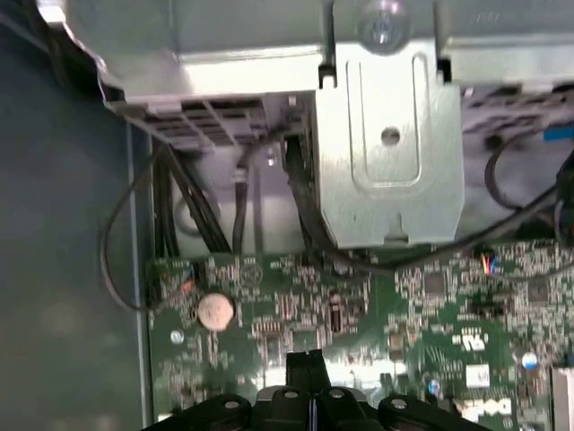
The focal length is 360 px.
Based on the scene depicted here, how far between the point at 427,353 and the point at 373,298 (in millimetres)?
44

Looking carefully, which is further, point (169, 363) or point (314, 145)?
point (169, 363)

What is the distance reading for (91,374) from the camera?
14.8 centimetres

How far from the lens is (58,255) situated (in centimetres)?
13.1

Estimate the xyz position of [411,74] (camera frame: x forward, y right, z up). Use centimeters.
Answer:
(11.7, 4.2, 4.8)

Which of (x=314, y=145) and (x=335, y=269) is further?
(x=335, y=269)

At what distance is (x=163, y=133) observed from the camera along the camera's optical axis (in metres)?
0.169

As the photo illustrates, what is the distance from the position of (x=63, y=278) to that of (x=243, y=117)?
0.095 m

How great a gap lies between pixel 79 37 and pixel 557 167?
25.0 centimetres

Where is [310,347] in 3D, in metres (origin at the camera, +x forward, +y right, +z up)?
(0.200, 0.014, -0.072)

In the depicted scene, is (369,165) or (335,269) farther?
(335,269)

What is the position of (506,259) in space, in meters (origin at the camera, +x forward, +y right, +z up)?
(0.198, 0.124, -0.023)

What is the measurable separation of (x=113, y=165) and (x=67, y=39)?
0.069 metres

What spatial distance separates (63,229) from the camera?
135mm

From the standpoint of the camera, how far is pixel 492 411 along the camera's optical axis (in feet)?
0.652

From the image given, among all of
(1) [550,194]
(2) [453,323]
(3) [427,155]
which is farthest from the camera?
(2) [453,323]

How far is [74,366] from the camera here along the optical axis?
0.137 metres

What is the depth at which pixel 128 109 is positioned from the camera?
129 millimetres

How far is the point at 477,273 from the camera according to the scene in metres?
0.199

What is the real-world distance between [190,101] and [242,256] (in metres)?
0.099

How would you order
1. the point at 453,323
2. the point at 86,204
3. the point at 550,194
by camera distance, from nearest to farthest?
the point at 86,204 < the point at 550,194 < the point at 453,323

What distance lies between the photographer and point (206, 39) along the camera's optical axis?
0.118 meters

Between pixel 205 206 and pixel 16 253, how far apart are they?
0.349 ft
